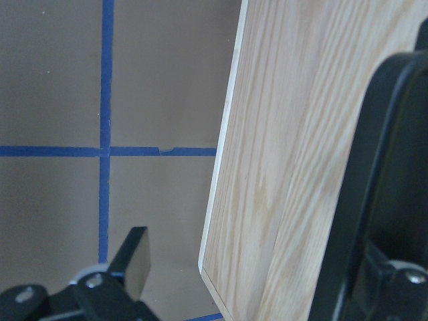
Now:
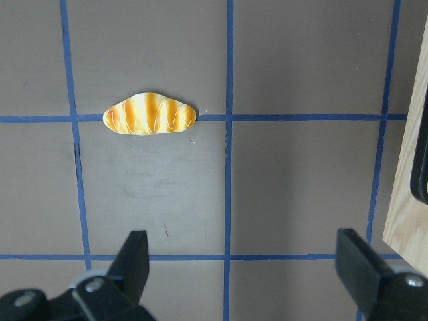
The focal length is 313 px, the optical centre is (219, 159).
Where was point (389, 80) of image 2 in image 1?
[108, 95]
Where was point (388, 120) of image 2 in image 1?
[112, 156]
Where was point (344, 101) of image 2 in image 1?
[30, 125]
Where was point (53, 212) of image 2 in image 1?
out of view
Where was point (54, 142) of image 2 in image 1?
out of view
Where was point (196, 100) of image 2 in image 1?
out of view
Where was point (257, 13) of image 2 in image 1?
out of view
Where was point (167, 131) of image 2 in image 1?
out of view
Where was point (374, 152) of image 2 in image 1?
[95, 202]
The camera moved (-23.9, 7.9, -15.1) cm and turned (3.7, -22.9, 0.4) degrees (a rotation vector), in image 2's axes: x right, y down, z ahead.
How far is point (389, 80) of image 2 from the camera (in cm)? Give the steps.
Same point in image 1: (108, 95)
Lens distortion: small
Corrected for the turn = (108, 95) rotated by (-3.7, 22.9, -0.4) degrees = (238, 119)
Disparity in x = 238 - 389 = -151 px
Pixels from centre = 238 - 219 = 19 px
Depth = (focal length * move right - pixels from centre * move ahead) / disparity = (313 * (-23.9) - 19 * (-15.1)) / (-151) = (-7480.7 - (-286.9)) / (-151) = -7193.8 / (-151) = 47.6 cm
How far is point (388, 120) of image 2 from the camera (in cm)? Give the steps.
Same point in image 1: (112, 156)
Lens distortion: small
Corrected for the turn = (112, 156) rotated by (-3.7, 22.9, -0.4) degrees = (241, 176)
Disparity in x = 241 - 388 = -147 px
Pixels from centre = 241 - 219 = 22 px
Depth = (focal length * move right - pixels from centre * move ahead) / disparity = (313 * (-23.9) - 22 * (-15.1)) / (-147) = (-7480.7 - (-332.2)) / (-147) = -7148.5 / (-147) = 48.6 cm
